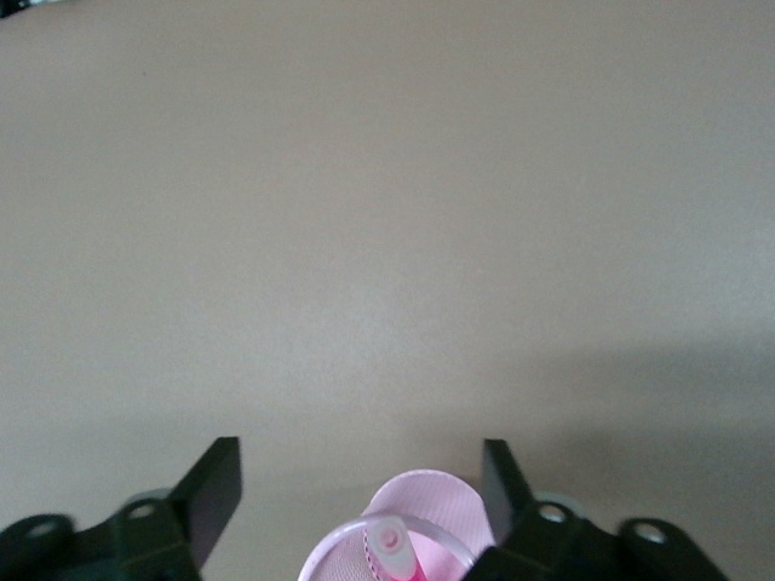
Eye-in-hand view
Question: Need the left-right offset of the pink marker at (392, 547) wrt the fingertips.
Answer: Right by 1.1 cm.

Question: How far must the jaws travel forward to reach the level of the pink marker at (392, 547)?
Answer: About 2.2 cm.

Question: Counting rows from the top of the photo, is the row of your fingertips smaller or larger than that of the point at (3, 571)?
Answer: Smaller.

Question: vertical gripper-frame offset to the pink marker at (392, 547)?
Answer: Down by 4.3 cm.

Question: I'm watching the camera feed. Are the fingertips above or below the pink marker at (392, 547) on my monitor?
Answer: Above.

